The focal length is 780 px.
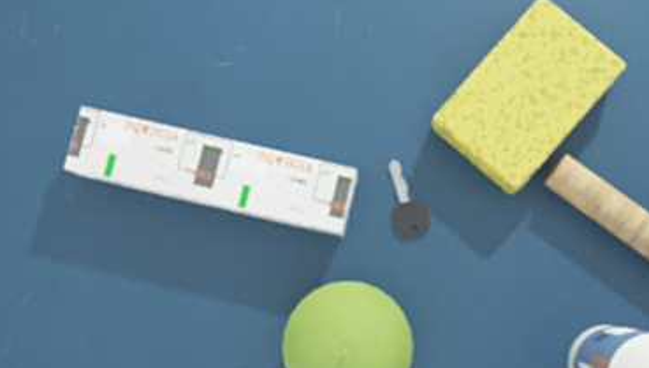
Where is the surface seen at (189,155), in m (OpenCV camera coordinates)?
(-0.088, -0.018, 0.512)

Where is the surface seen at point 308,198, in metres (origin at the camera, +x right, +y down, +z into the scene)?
(-0.010, 0.009, 0.503)

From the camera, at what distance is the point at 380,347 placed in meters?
0.454

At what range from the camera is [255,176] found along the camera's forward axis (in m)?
0.507

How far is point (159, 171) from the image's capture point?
512mm

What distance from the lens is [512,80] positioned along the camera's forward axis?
1.672ft

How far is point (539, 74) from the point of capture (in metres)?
0.509

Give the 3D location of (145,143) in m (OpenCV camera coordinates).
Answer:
(-0.117, -0.026, 0.515)

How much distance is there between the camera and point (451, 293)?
525mm

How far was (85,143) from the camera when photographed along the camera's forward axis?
0.517 meters

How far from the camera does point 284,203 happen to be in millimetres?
503

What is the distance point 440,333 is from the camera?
0.522 metres
